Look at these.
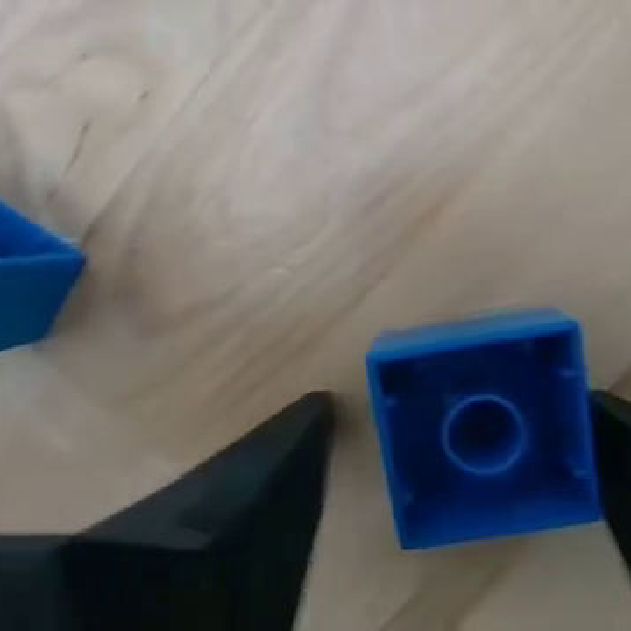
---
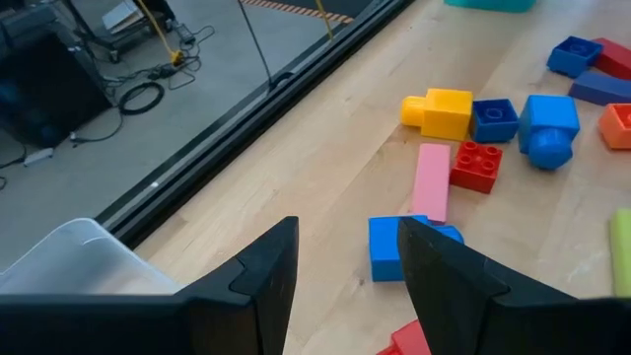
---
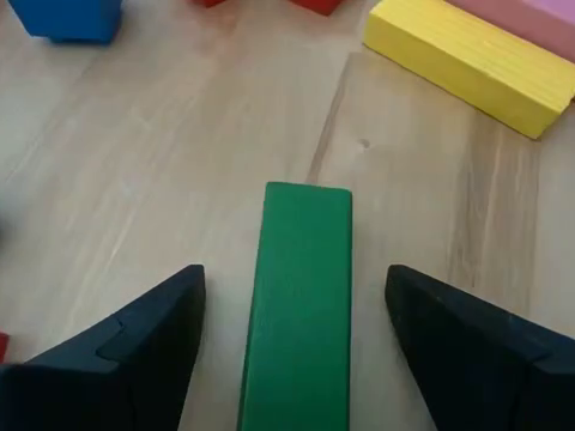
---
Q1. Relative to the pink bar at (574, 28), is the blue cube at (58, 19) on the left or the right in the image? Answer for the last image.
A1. left

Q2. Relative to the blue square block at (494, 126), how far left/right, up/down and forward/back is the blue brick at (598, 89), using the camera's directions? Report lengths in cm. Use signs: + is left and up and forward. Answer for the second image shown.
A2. -10.1, +3.6, +1.7

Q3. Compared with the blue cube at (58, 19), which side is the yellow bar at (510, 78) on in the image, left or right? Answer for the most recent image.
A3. right

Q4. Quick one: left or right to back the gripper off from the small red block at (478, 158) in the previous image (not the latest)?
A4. left

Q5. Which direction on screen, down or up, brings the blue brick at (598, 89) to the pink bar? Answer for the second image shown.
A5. down

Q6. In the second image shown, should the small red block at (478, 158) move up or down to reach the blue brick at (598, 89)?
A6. up

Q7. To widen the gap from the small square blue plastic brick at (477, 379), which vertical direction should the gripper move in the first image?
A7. down

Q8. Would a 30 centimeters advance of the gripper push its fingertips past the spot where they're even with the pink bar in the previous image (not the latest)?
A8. yes

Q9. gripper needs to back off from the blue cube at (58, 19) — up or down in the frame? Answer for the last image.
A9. down

